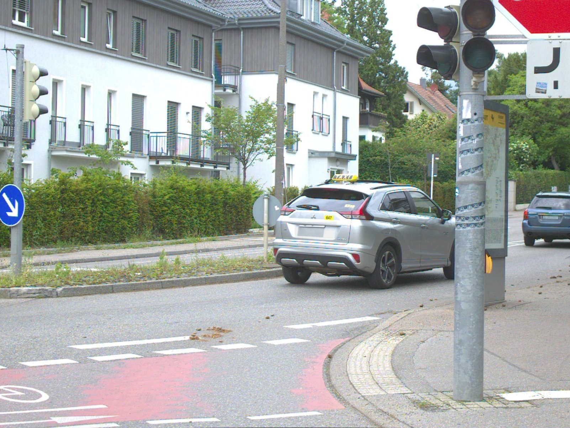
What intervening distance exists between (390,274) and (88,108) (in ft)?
89.6

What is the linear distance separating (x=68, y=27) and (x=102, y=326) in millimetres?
31382

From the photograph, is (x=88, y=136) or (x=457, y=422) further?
(x=88, y=136)

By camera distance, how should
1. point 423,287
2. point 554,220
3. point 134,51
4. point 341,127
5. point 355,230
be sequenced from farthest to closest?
point 341,127 > point 134,51 > point 554,220 > point 423,287 > point 355,230

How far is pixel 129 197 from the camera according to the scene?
34472mm

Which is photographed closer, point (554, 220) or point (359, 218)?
point (359, 218)

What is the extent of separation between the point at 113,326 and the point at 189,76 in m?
38.1

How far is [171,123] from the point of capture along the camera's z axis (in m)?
49.8

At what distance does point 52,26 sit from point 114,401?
34.8 metres

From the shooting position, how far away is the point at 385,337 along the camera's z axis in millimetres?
13055

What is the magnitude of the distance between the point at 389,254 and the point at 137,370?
8.49 meters

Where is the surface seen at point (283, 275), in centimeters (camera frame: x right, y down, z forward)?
(-2, 96, 1921)

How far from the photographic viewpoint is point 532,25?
884cm

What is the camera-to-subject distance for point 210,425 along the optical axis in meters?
8.26

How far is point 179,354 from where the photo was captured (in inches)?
454

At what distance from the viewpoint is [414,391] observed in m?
9.58

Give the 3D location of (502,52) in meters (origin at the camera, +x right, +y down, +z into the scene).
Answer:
(1.56, -1.15, 8.74)

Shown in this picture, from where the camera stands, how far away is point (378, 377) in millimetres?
10339

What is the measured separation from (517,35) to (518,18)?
380mm

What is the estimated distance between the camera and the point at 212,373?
1045 centimetres

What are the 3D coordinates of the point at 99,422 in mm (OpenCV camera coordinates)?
(-1240, 1382, 8163)

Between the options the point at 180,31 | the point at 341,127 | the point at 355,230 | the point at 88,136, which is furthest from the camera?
the point at 341,127

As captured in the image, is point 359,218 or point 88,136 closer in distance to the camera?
point 359,218
